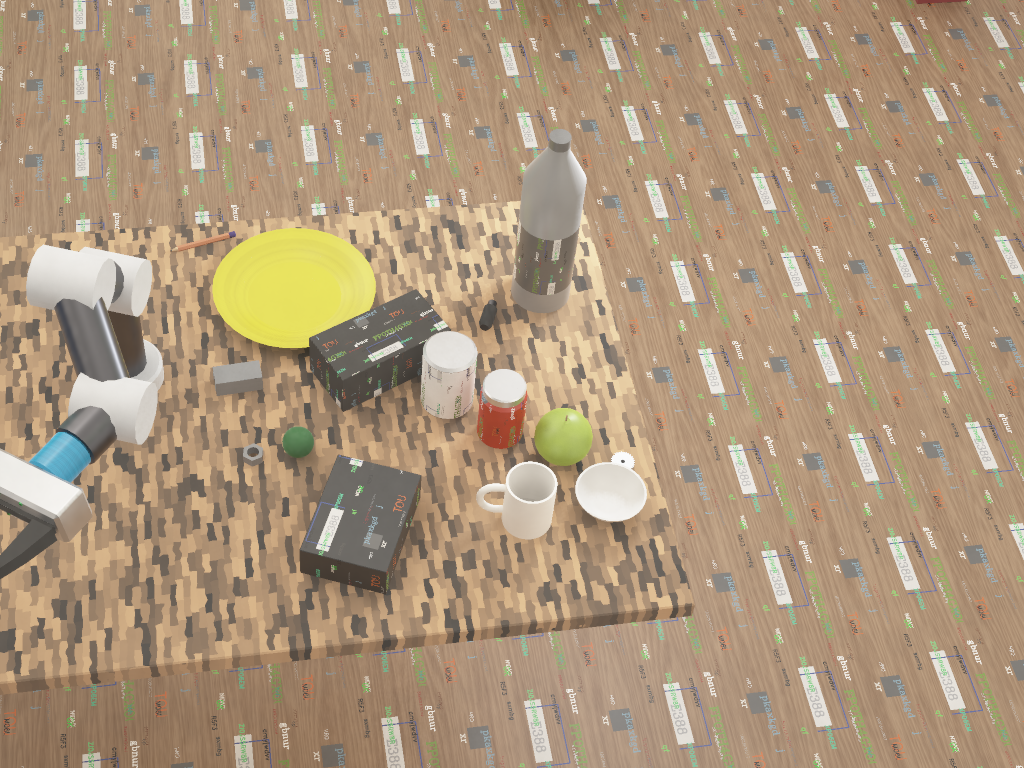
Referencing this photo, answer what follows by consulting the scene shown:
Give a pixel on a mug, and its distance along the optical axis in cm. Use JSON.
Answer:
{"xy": [524, 500], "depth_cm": 211.4}

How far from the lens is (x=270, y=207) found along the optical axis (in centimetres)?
351.8

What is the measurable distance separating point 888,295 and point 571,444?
1.497 m

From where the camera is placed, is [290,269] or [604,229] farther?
[604,229]

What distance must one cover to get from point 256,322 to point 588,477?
21.18 inches

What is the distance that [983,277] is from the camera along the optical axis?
11.628 feet

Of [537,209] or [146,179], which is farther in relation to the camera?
[146,179]

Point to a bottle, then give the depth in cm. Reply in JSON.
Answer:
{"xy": [548, 227], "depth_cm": 229.0}

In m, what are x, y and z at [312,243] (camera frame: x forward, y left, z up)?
(2.462, 0.299, 0.211)

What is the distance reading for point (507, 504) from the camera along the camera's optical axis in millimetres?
2144

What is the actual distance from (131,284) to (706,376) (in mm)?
1500

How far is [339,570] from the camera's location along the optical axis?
208.9cm

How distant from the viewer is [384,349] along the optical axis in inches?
89.43

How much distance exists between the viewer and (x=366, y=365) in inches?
88.63

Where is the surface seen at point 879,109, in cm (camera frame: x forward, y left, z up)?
(386.7, -86.5, 64.6)

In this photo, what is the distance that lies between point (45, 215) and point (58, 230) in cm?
5.4

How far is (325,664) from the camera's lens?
2.838 metres

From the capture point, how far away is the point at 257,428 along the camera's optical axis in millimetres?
2258

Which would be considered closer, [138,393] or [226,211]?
[138,393]
